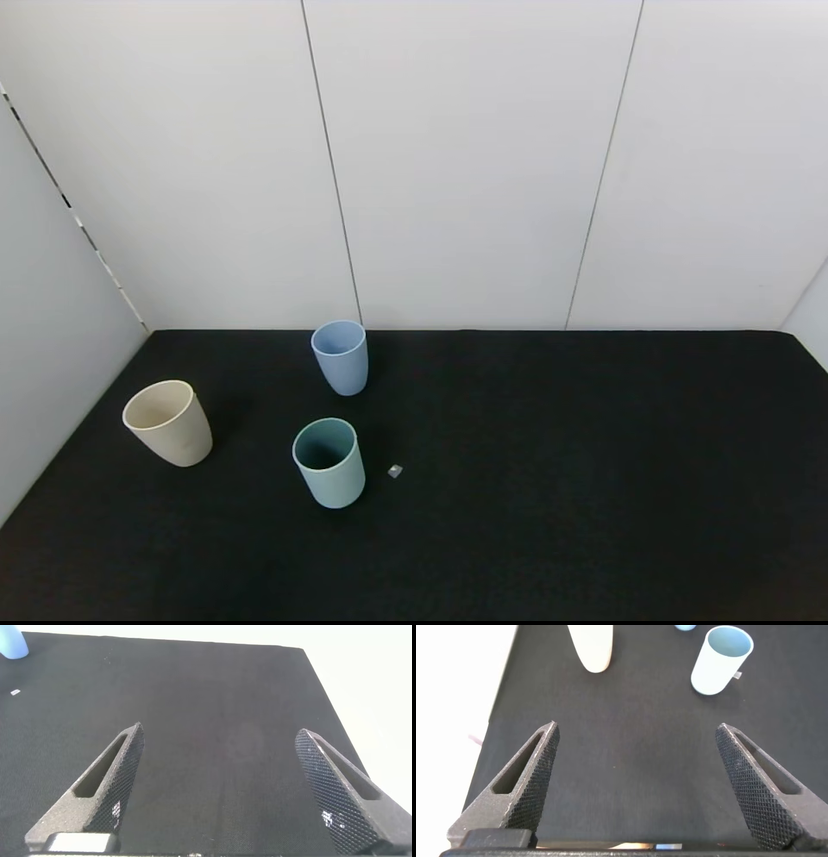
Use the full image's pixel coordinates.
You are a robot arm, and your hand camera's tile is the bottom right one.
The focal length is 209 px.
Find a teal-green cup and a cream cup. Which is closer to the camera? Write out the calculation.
Teal-green cup: at (719, 660), depth ≈ 31.3 cm
Cream cup: at (591, 648), depth ≈ 36.8 cm
Comparison: 31.3 < 36.8
Closer to the camera: teal-green cup
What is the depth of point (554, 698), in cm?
40.5
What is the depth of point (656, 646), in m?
0.461
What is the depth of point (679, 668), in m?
0.431
